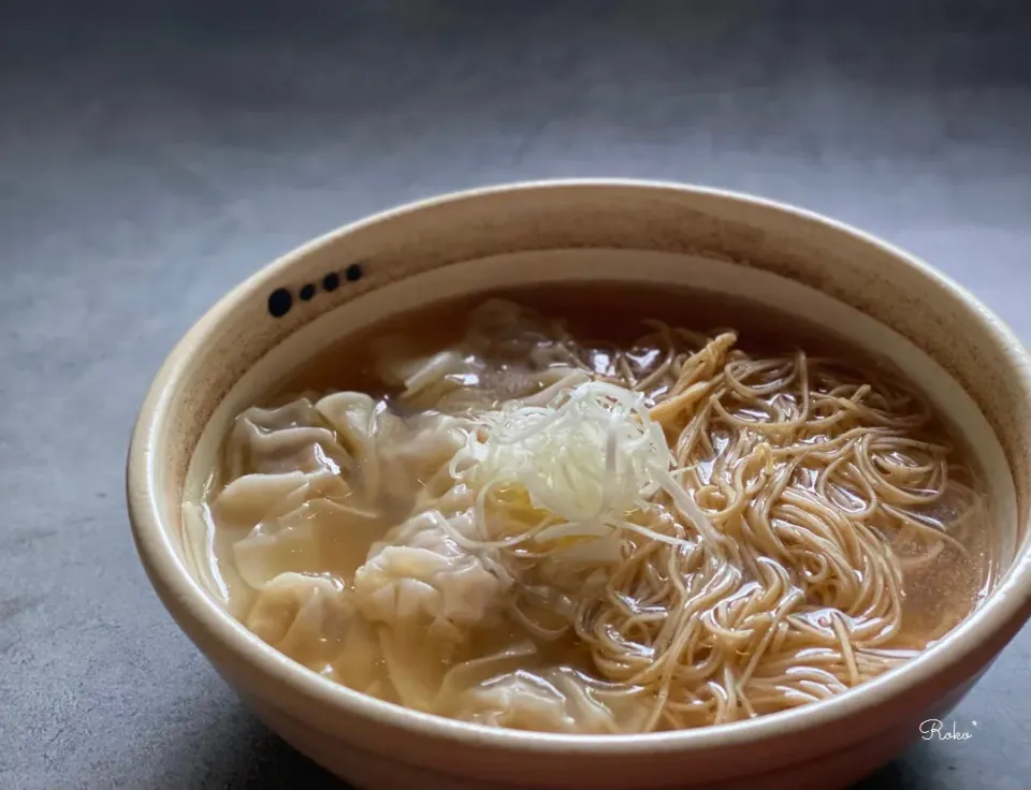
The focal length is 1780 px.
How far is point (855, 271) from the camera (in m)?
0.42
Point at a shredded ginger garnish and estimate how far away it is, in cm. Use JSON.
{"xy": [579, 462], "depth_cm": 37.5}
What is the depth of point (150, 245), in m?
0.55
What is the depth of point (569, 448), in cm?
37.6
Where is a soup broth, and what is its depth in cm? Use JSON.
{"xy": [597, 509], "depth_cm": 37.2}
